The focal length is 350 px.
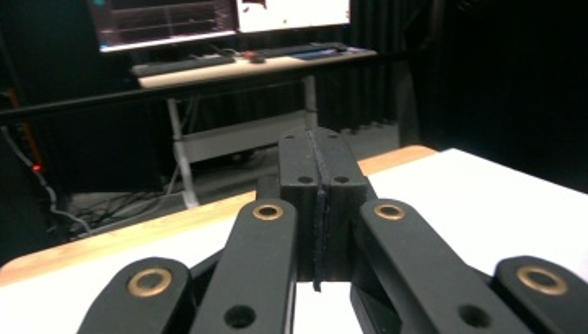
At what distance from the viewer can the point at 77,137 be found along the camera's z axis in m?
2.00

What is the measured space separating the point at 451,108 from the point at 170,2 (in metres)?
1.42

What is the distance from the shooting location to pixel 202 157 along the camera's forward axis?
2026 millimetres

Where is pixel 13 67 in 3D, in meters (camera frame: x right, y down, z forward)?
(-1.465, -0.520, 1.800)

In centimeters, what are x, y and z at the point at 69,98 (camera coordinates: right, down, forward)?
(-122.8, -37.4, 189.0)

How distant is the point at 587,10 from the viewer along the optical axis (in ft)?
3.68

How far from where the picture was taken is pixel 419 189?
595 millimetres

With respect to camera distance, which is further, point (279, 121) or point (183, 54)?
point (279, 121)

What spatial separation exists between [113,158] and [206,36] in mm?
917

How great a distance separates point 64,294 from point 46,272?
0.10 m

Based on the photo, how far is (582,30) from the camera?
1142mm

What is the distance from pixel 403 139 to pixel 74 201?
203.8cm

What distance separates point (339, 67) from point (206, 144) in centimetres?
92.2

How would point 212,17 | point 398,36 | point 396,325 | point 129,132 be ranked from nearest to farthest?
point 396,325, point 212,17, point 129,132, point 398,36

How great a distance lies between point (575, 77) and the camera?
1.18m

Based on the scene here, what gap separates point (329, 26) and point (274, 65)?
0.68 metres

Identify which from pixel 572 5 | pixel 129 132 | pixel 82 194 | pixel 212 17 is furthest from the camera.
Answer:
pixel 82 194

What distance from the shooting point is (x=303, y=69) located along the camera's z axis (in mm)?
1405

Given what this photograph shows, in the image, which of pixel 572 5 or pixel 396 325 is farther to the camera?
pixel 572 5

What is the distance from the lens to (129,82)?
1.63 metres

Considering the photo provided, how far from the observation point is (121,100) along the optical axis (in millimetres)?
1114

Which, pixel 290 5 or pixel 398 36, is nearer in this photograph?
pixel 290 5

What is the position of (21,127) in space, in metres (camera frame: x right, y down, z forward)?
(-1.490, -0.214, 1.882)
